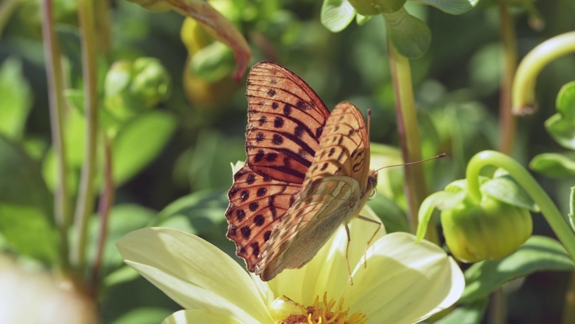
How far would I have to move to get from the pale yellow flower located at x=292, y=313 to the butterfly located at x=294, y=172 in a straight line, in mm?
34 mm
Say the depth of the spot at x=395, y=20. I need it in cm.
28.8 cm
